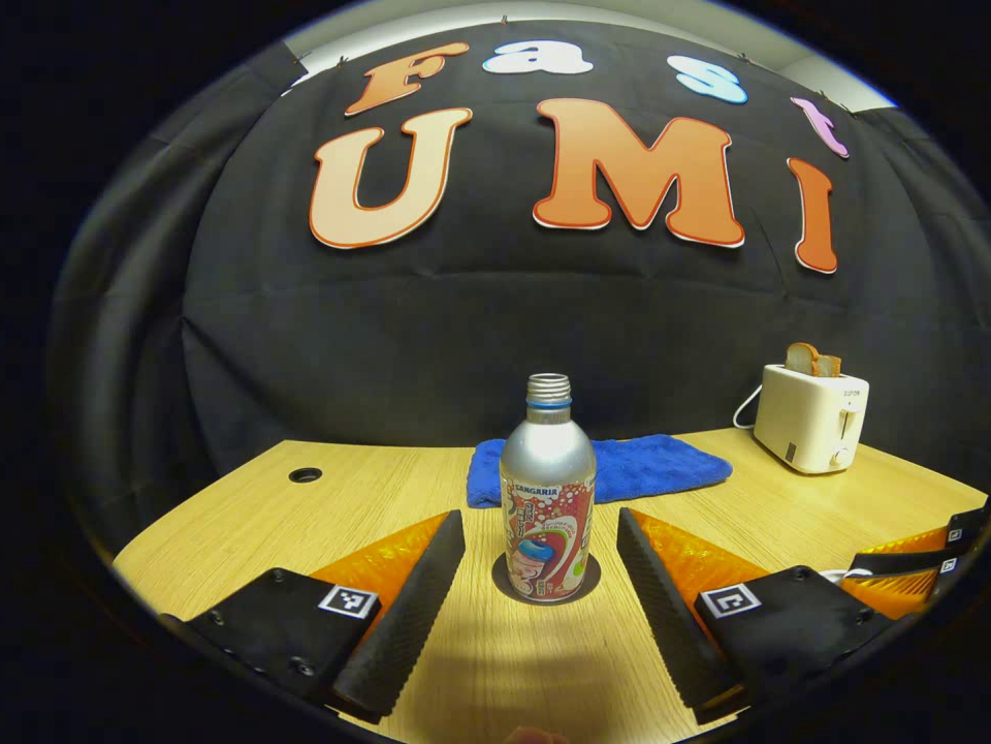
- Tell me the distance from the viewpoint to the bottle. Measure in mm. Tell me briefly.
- 168 mm, roughly.
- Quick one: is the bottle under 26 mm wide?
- No.
